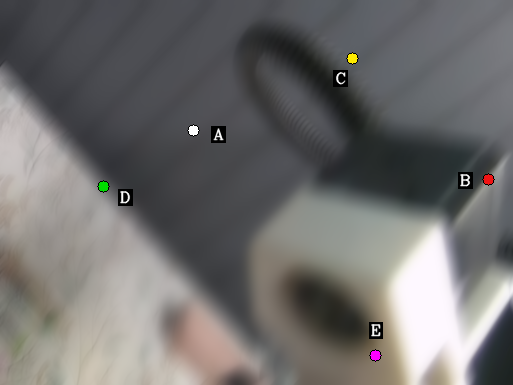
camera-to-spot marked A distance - 74.5cm.
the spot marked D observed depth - 69.9cm.
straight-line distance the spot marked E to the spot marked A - 64.5cm.
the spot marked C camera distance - 71.5cm.
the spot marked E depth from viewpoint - 11.8cm.
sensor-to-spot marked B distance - 12.0cm.
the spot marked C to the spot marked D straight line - 33.4cm.
